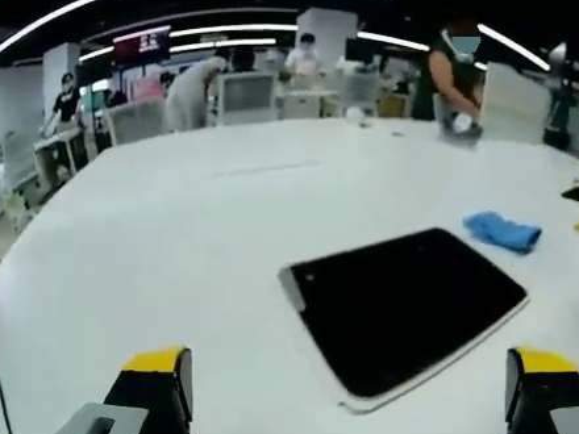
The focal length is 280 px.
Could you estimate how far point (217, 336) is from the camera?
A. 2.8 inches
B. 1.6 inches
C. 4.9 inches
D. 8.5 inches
D
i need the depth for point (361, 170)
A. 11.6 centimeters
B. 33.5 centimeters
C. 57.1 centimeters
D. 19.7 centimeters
C
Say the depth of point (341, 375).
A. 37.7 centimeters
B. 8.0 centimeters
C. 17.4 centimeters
C
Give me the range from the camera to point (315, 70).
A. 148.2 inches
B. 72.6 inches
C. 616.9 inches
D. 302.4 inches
A
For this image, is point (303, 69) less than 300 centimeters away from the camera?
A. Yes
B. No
B
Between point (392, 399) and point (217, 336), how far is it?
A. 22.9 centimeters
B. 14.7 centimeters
B
